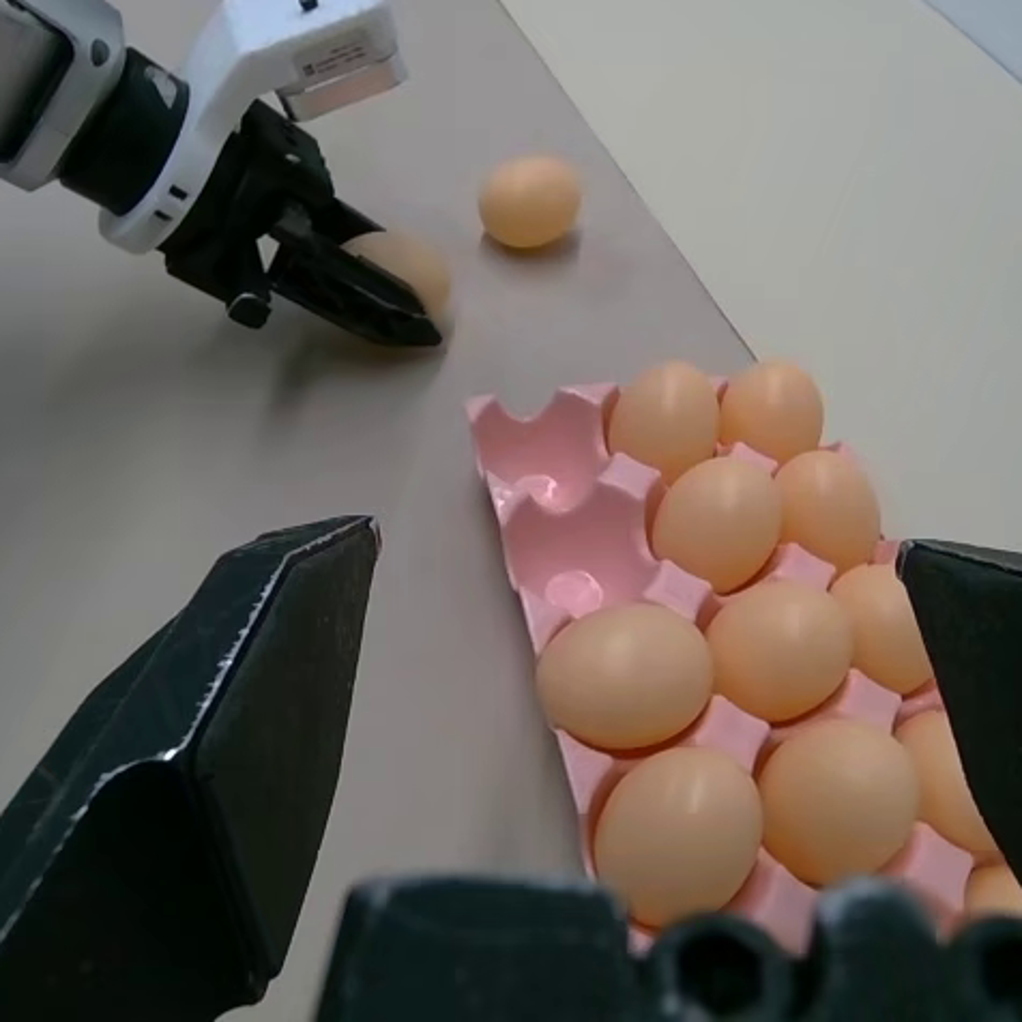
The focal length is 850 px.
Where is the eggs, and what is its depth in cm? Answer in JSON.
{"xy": [628, 675], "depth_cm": 21.1}
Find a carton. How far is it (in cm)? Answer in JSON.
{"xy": [552, 531], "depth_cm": 28.2}
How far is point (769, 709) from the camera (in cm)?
22.7
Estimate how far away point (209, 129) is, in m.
0.266
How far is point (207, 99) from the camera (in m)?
0.260
